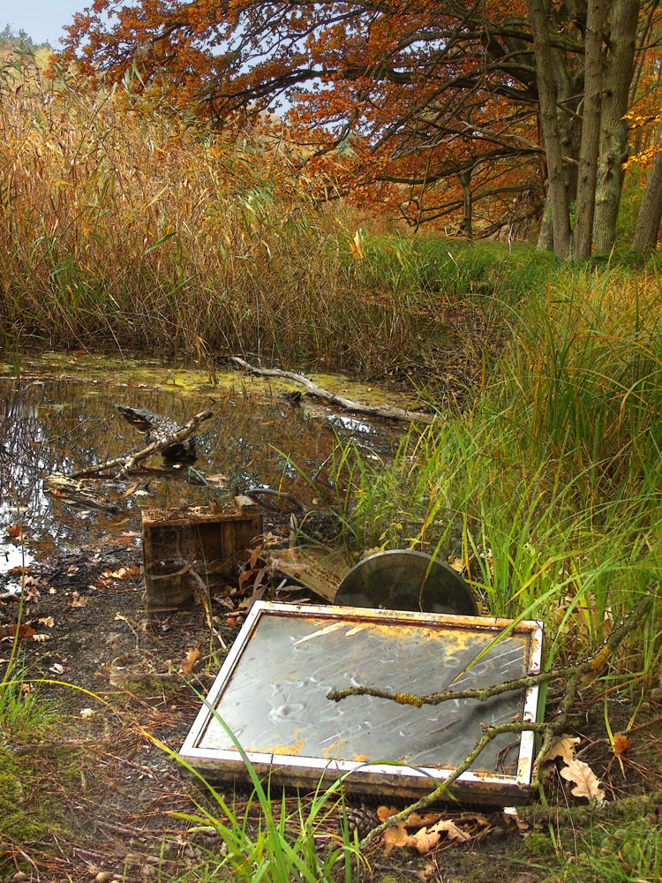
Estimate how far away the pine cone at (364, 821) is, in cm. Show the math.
Edge pixels: (347, 823), (378, 823)
Real size ≈ 6.8 cm
Size in pixels = 378 - 347 = 31 px
Focal length ≈ 770 px
Depth = focal length · real size / size in pixels = 770 · 6.8 / 31 = 168.9 cm
